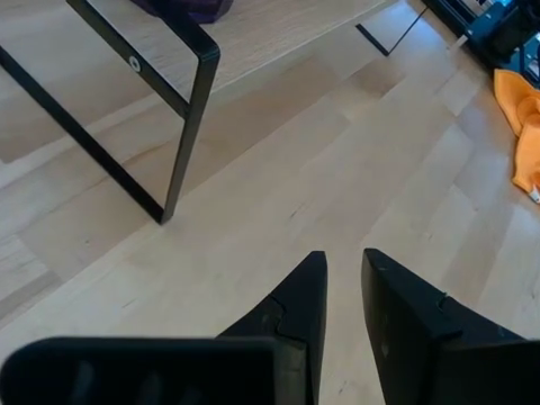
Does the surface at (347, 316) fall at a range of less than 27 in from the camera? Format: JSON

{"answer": true}

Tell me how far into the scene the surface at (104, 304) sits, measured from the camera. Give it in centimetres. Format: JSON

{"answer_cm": 25.9}

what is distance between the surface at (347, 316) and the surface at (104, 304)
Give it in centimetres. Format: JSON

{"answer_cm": 19.2}

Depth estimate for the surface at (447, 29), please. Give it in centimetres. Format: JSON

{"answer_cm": 61.1}

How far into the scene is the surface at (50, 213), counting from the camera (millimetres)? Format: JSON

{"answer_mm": 274}

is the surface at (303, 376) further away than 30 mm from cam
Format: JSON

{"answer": true}

